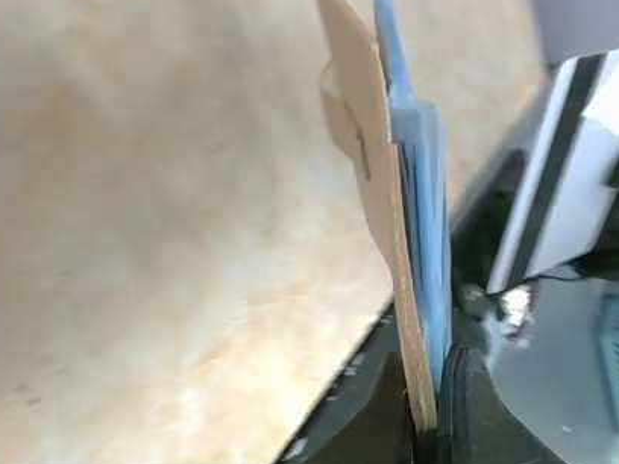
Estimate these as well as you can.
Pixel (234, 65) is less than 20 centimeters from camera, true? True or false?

False.

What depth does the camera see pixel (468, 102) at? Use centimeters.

In this image, the depth of pixel (468, 102) is roughly 51.5 centimeters.

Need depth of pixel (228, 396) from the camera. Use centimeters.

Measured from the camera, pixel (228, 396) is 29.2 centimeters away.

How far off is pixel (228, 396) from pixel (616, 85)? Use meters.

Measured in 3D, the distance from pixel (616, 85) to pixel (228, 396) is 0.201 meters.

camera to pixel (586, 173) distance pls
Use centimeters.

The range from the camera to pixel (586, 173) is 20.3 centimeters.

